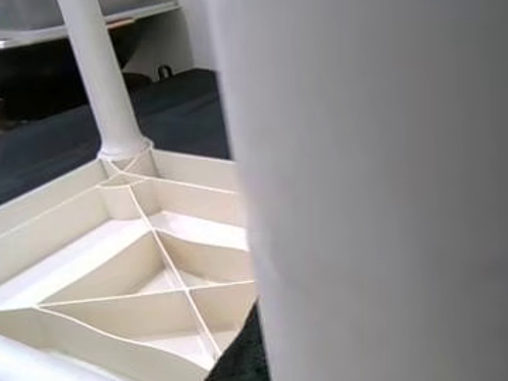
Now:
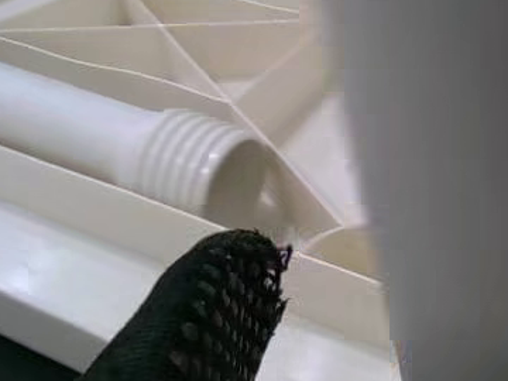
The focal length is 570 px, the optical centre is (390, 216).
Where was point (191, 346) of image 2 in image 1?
on the gripper
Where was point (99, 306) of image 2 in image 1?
out of view
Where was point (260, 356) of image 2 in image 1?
on the gripper
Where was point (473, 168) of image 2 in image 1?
out of view
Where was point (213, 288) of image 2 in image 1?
on the gripper
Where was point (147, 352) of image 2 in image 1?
on the gripper
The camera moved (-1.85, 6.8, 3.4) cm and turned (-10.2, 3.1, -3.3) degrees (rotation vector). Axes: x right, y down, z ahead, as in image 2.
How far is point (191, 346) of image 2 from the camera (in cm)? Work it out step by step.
In image 1: it moves with the camera, so can't triangulate
Depth ≈ 6.5 cm
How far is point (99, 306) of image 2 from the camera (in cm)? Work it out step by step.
In image 1: out of view, so can't triangulate
Depth ≈ 17.4 cm
